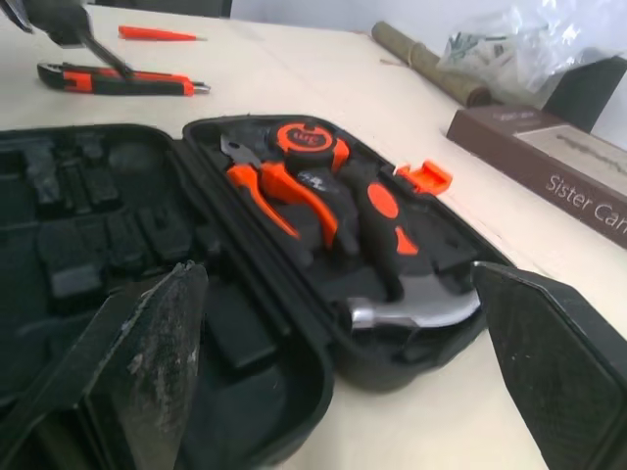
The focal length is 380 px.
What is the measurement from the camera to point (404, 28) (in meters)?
0.80

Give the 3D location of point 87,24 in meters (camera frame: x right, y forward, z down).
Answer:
(-0.169, 0.283, -0.157)

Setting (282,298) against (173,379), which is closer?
(173,379)

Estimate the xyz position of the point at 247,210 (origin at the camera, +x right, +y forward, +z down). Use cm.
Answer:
(-3.8, 22.0, -1.5)

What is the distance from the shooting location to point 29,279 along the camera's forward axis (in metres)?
0.18

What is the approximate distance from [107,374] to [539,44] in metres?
0.60

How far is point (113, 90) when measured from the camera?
0.38 m

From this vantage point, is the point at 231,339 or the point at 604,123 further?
the point at 604,123

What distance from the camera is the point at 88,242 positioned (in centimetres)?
19.4

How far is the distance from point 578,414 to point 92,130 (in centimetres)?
28.7

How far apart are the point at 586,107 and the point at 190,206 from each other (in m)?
0.54

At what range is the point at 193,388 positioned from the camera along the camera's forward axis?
3.29 inches

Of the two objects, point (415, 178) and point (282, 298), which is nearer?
point (282, 298)

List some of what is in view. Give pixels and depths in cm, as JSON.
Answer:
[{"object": "book", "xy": [548, 166], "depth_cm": 39.4}]

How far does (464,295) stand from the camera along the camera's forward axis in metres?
0.22

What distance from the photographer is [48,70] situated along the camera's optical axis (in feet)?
1.18

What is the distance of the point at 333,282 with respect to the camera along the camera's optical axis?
0.699 ft

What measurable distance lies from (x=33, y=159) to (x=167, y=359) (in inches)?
8.68
